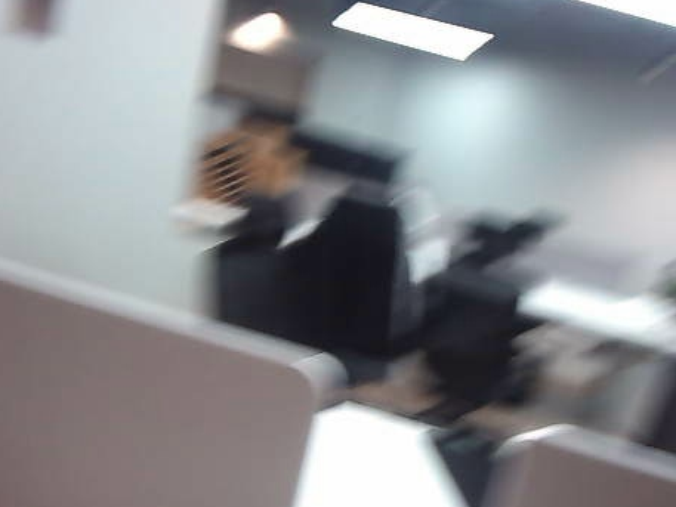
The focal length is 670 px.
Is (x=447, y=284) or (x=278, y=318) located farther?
(x=447, y=284)

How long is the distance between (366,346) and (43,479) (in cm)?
195.7

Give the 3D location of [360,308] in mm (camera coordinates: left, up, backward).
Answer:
(-88, -218, -2661)

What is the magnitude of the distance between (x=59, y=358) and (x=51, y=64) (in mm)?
1826

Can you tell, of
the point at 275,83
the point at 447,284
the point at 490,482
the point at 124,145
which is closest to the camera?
the point at 490,482

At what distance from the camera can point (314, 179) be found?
423.6 centimetres

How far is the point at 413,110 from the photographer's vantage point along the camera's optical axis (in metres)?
4.587

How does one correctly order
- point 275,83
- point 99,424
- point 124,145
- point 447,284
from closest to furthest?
point 99,424 < point 124,145 < point 447,284 < point 275,83

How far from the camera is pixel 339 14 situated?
4.402m

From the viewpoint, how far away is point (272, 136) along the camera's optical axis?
12.916 ft

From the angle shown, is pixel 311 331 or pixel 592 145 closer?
pixel 311 331

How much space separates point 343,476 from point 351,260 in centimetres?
148.1

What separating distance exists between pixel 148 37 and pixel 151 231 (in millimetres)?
679

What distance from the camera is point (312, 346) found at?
2629 millimetres

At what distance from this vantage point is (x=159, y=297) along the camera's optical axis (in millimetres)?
2623

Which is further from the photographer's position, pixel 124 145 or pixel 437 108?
pixel 437 108

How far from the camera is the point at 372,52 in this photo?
4.510 meters

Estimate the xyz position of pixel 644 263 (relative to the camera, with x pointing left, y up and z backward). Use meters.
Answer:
(-1.995, -0.068, -4.354)

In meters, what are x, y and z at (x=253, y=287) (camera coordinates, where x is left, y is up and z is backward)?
(0.299, -0.121, -2.391)

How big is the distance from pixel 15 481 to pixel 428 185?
13.176ft

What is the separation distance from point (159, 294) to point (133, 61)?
853mm

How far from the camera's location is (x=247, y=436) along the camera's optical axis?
28.65 inches

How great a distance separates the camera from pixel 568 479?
67.7 centimetres
